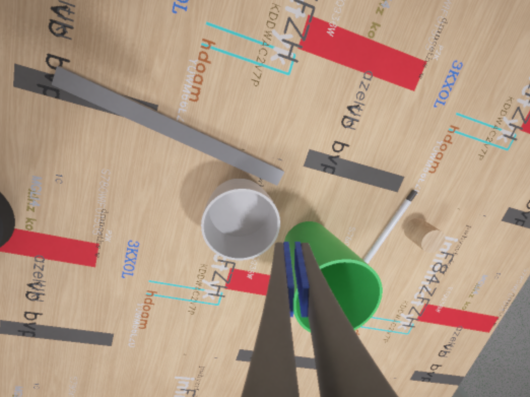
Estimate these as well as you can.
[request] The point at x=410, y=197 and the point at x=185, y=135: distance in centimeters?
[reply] 27 centimeters.
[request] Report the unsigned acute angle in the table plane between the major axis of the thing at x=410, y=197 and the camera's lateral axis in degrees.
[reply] 61°.
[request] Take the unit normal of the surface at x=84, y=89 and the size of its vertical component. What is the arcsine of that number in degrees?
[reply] 90°.
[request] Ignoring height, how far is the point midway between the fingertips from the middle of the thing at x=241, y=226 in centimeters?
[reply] 6 centimeters.
